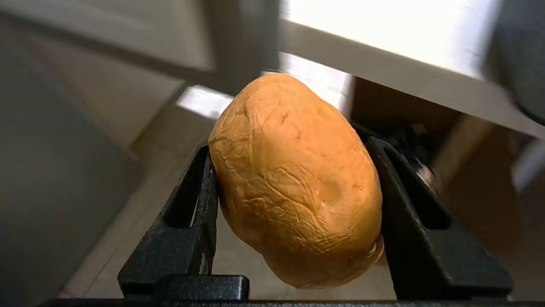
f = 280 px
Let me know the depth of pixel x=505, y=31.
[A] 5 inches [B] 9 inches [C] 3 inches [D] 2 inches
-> B
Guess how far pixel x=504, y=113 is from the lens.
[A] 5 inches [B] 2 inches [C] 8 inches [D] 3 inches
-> C
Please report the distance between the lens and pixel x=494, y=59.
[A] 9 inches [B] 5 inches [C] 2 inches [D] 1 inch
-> A
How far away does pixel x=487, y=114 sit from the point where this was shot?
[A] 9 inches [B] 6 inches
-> A
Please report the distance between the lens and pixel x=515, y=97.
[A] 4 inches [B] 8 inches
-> B
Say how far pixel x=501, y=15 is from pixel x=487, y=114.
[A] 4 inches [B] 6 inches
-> A
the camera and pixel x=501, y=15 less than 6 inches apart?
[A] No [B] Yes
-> A
